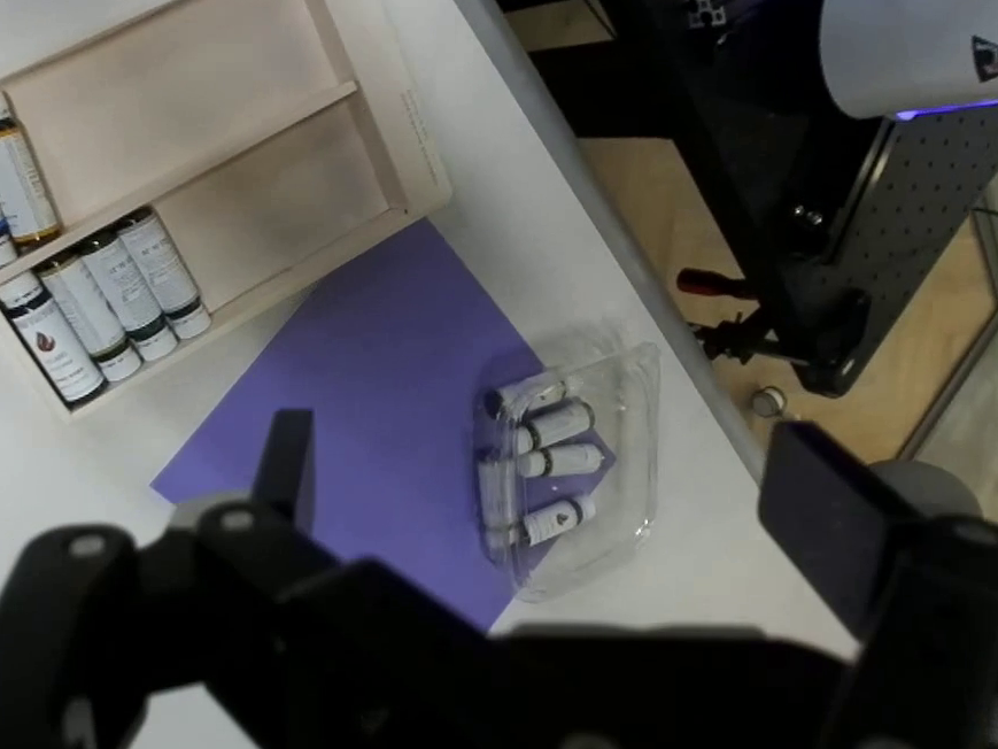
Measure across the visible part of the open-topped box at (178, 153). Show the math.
Physical size ≈ 17.9 cm
Edges: (110, 28), (264, 309)
Size in pixels = √((264 - 110)² + (309 - 28)²) = 320 px
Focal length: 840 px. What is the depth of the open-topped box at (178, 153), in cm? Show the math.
Distance = focal length · physical size / size in pixels = 840 · 17.9 / 320 = 47.0 cm
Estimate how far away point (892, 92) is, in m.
0.63
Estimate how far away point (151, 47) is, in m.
0.48
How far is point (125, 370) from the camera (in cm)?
48.5
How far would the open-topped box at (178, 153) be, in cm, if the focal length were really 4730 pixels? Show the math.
Distance = focal length · physical size / size in pixels = 4730 · 17.9 / 320 = 264.6 cm
